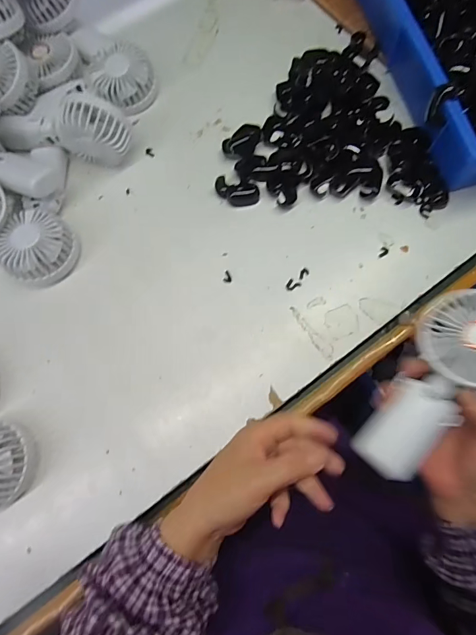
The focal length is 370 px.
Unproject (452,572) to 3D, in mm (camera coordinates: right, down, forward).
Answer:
(194, 230, 335)

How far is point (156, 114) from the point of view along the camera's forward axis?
1.721ft

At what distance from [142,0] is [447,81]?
479mm

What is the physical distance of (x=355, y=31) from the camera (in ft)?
1.80

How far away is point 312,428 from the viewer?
335 millimetres

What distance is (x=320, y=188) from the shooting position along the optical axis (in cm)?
47.3

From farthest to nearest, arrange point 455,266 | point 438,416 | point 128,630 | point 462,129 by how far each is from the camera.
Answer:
1. point 455,266
2. point 462,129
3. point 438,416
4. point 128,630

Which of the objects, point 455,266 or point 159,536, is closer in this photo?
point 159,536

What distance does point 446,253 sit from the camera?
0.45 m

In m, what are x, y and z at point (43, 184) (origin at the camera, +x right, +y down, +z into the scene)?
(-0.226, -0.155, 0.429)

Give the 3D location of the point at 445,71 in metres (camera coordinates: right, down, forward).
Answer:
(0.242, -0.287, 0.421)

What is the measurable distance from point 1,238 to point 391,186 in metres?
0.48

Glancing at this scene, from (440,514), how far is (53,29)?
29.79 inches

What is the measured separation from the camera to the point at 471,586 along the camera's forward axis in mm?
319

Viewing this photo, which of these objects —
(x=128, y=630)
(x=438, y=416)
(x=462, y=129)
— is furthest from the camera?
(x=462, y=129)

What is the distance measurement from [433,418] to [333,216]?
0.27 meters

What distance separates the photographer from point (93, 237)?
0.47 meters

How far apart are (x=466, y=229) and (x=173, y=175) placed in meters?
0.39

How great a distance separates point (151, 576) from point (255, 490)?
0.344 ft

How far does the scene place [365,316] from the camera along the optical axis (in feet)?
1.43

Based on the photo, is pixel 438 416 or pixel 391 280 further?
pixel 391 280

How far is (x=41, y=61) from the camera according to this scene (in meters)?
0.50

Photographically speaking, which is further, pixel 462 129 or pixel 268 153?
pixel 268 153
